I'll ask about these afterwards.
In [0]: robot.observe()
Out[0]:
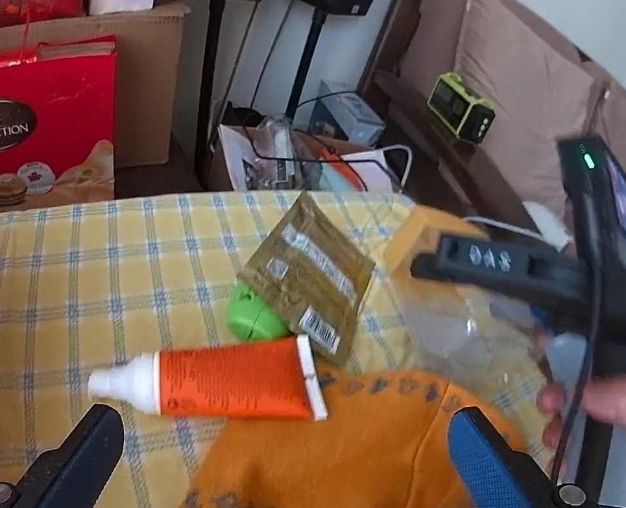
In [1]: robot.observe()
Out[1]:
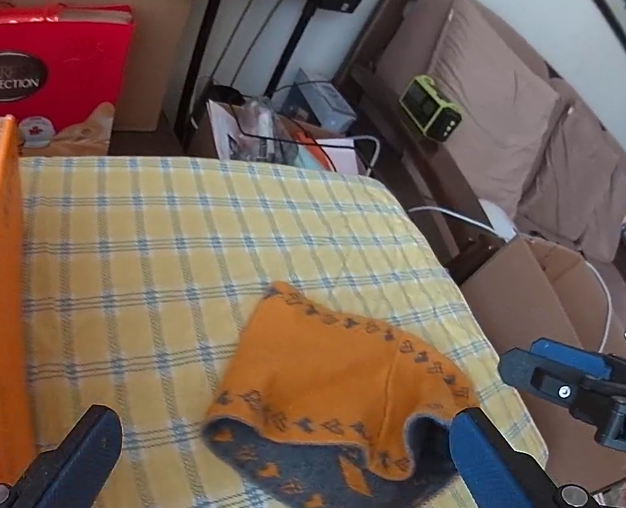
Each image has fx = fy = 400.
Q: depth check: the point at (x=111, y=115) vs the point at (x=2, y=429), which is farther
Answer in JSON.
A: {"estimate": "point at (x=111, y=115)"}
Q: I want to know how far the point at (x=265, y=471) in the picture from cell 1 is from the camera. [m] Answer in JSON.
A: {"estimate_m": 0.204}
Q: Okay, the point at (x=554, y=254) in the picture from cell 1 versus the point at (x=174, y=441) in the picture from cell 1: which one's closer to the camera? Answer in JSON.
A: {"estimate": "point at (x=174, y=441) in the picture from cell 1"}
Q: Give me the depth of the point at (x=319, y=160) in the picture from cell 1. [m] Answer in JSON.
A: {"estimate_m": 0.751}
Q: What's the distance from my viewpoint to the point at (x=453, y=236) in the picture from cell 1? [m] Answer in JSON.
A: {"estimate_m": 0.630}
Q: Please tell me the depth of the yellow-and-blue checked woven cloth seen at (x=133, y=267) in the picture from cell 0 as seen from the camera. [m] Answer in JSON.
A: {"estimate_m": 0.258}
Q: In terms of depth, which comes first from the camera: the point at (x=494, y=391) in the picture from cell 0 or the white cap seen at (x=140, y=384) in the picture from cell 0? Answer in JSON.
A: {"estimate": "white cap seen at (x=140, y=384) in the picture from cell 0"}
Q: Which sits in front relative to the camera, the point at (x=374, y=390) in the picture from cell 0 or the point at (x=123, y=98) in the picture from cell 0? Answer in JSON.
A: {"estimate": "point at (x=374, y=390) in the picture from cell 0"}
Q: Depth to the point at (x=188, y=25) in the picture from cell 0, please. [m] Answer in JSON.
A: {"estimate_m": 0.711}
